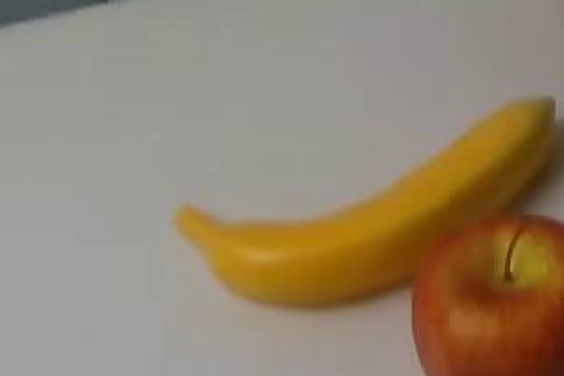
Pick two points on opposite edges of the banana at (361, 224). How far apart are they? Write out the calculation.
Physical size: about 17.2 cm
Endpoints: (213, 271), (546, 166)
Size in pixels = sqrt((546 - 213)^2 + (271 - 166)^2) = 349 px
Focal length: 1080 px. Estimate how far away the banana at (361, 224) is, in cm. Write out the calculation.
Distance = focal length * physical size / size in pixels = 1080 * 17.2 / 349 = 53.2 cm
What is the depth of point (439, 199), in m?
0.496
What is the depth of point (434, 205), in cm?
49.5
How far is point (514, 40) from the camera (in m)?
0.601
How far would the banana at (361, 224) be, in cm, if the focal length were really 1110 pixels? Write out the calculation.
Distance = focal length * physical size / size in pixels = 1110 * 17.2 / 349 = 54.7 cm
